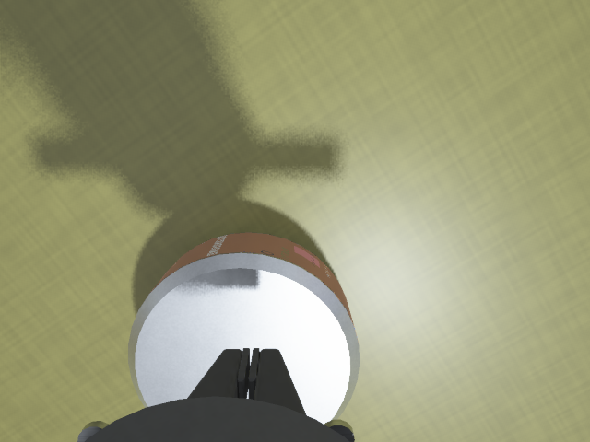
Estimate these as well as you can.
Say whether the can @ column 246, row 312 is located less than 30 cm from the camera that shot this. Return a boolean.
True
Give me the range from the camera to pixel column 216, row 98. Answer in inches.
6.4 in.
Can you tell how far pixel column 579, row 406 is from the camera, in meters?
0.196 m.
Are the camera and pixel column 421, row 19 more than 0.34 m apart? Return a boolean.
False
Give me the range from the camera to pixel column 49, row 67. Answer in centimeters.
16.0 cm.
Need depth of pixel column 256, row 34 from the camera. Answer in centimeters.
15.7 cm.
